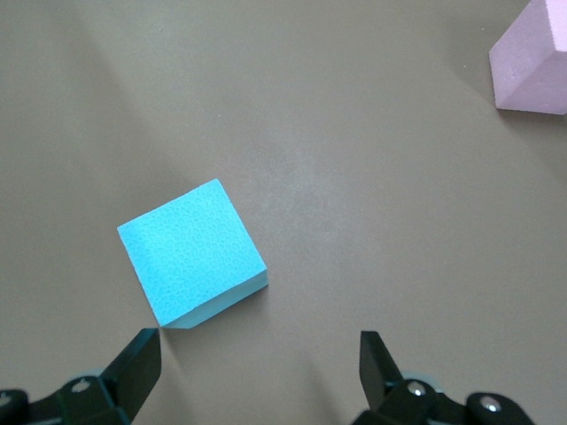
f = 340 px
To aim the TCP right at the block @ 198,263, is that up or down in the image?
Head up to aim at the block @ 198,263.
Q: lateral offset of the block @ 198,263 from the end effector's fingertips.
Roughly 0.034 m to the left for the block @ 198,263.
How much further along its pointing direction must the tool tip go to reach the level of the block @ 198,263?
Estimated 0.017 m.
